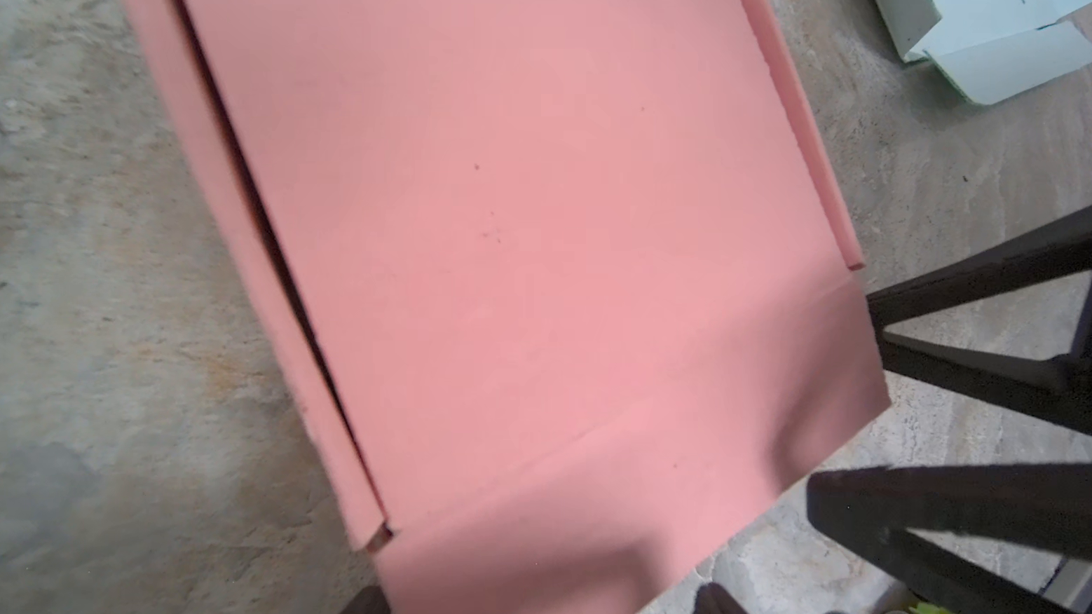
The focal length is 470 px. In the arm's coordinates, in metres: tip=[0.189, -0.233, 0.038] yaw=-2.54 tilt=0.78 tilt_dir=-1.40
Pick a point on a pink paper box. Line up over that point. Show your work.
Pink paper box: at (504, 150)
Going straight down, the gripper lands at: (537, 611)
Error right in the picture ~ -0.011 m
Error up in the picture ~ 0.088 m
Picture right, in the arm's axes = (cos(yaw), sin(yaw)) = (cos(-2.54), sin(-2.54)) = (-0.824, -0.566)
Picture up, in the arm's axes = (-sin(yaw), cos(yaw)) = (0.566, -0.824)
Move = error right * picture right + error up * picture up = -0.011 * (-0.824, -0.566) + 0.088 * (0.566, -0.824) = (0.059, -0.066) m
Goal = tip + move = (0.189, -0.233) + (0.059, -0.066) = (0.248, -0.299) m
Length of the move = sqrt(0.059**2 + (-0.066)**2) = 0.089 m
Already lined up (within 0.02 m)? 0.089 >= 0.02, so no
